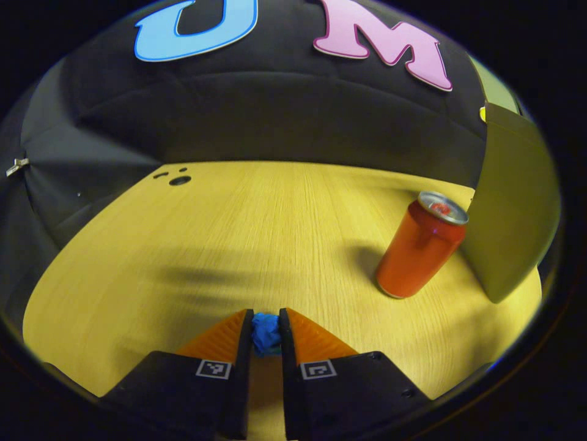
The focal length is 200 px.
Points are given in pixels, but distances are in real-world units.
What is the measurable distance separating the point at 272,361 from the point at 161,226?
258 mm

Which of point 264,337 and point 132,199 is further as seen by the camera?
point 132,199

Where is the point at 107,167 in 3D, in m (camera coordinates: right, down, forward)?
(-0.515, -0.182, 0.346)

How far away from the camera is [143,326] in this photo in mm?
118

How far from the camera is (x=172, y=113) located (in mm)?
320

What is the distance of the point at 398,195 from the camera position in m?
0.401

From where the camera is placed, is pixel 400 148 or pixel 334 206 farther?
pixel 400 148

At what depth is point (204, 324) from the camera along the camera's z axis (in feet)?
0.456

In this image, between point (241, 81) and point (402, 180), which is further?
point (402, 180)

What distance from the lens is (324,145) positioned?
0.428 metres

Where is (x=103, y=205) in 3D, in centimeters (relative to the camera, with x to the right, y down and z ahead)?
(-57.4, -6.1, 38.8)

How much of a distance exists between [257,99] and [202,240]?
333 millimetres

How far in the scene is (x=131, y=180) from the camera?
417mm

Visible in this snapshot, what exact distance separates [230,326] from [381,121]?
49.0 cm

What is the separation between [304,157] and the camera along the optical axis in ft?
1.503

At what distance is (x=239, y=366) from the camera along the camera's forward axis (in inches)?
2.41

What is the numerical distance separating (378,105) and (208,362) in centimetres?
50.5
